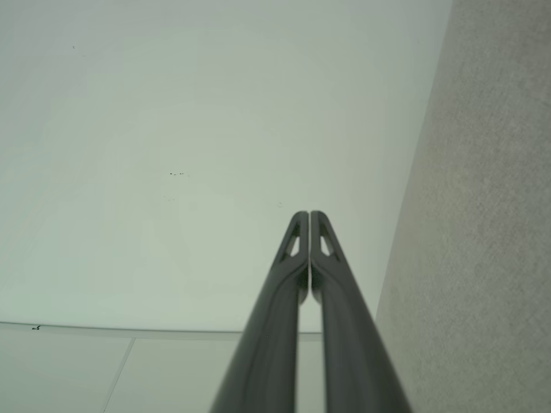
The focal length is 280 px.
What depth would a depth sensor at the camera report for the surface at (387, 174)?
[A] 415 mm
[B] 633 mm
Answer: [B]
Tell which is farther away: the surface at (467, 294) or the surface at (175, 298).
[A] the surface at (467, 294)
[B] the surface at (175, 298)
Answer: [B]
Tell me the distance between the camera and the surface at (369, 19).
[A] 465 mm
[B] 999 mm
Answer: [A]
Range to the surface at (544, 90)?
[A] 75 mm
[B] 143 mm
[C] 270 mm
Answer: [B]
Work out how far the surface at (527, 19) is from the camera's viewpoint.
[A] 153 mm
[B] 102 mm
Answer: [A]
how about the surface at (175, 312), is it farther than 730 mm from the camera
[A] Yes
[B] No
Answer: [A]
Tell me how far it is between the surface at (175, 298) and the surface at (467, 294).
[A] 240 mm
[B] 457 mm
[C] 126 mm
[D] 873 mm
Answer: [D]
